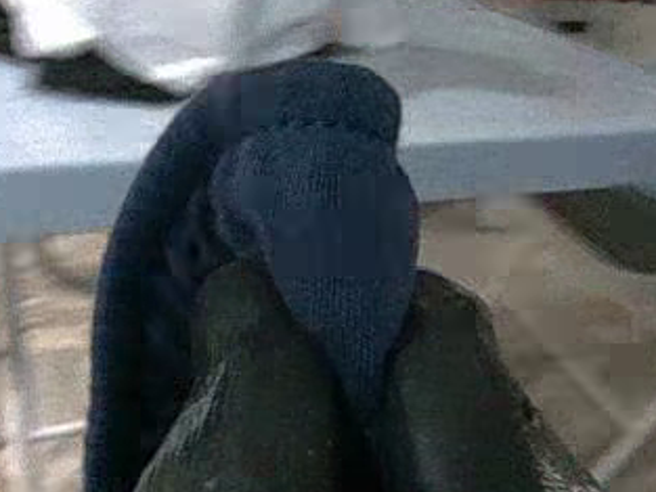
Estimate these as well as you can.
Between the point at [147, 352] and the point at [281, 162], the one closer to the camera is the point at [281, 162].
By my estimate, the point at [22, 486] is 914 millimetres from the camera.
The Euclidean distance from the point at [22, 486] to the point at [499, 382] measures 946 millimetres.
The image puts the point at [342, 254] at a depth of 75 millimetres.
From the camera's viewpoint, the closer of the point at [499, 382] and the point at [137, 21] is the point at [499, 382].
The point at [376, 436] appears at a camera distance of 70 millimetres.
